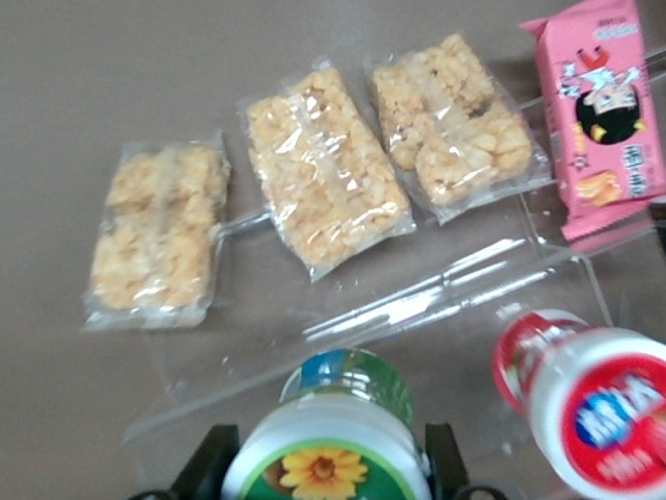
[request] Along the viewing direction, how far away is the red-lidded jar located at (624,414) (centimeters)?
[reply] Approximately 16.3 cm
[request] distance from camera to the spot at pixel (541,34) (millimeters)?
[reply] Approximately 273 mm
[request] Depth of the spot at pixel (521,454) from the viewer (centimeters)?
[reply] Approximately 33.0 cm
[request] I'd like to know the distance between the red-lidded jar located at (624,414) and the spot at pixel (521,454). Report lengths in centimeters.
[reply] Approximately 18.6 cm
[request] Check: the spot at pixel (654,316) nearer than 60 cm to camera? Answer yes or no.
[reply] Yes
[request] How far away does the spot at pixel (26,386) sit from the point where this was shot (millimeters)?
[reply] Approximately 356 mm
